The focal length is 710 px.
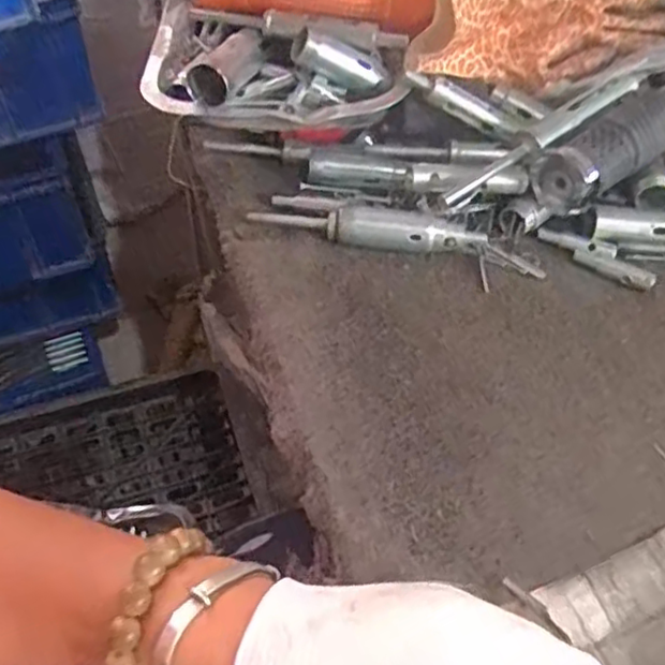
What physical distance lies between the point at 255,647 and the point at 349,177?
33.6cm

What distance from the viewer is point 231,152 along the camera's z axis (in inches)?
20.27

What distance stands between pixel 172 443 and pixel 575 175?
49.9cm

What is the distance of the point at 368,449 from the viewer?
1.202 feet

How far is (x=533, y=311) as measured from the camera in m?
0.444

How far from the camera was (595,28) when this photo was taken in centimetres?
50.2

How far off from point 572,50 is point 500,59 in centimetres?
5.2

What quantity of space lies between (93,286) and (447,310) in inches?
25.12

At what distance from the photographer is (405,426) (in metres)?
0.378

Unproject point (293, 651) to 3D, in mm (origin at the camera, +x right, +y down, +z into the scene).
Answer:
(-14, 112, 248)

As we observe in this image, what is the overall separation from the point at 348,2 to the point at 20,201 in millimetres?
444

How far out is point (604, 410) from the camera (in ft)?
1.296

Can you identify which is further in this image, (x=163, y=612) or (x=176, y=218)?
(x=176, y=218)

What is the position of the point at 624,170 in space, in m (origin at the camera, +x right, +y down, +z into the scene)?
(0.189, -0.105, 0.465)

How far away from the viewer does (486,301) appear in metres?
0.446

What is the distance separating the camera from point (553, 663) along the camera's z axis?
249 mm

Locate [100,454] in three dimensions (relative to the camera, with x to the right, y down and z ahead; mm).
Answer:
(-249, 131, 760)

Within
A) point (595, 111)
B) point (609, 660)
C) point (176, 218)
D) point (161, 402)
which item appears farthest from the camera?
point (176, 218)

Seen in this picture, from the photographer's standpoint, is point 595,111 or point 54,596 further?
point 595,111

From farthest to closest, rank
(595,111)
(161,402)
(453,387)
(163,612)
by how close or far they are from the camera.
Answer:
(161,402) → (595,111) → (453,387) → (163,612)

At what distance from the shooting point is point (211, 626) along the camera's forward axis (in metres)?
0.260

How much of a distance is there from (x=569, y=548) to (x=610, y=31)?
360 mm
